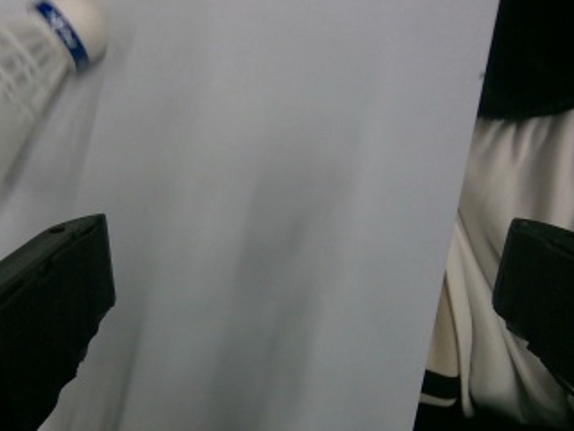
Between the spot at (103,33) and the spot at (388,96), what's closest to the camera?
spot at (103,33)
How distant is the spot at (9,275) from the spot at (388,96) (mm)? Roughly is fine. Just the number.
164
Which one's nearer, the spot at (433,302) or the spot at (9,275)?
spot at (9,275)
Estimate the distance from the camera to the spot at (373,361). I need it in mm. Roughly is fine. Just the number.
177
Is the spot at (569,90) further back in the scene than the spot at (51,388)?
yes
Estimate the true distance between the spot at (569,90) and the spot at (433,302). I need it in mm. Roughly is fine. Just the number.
123
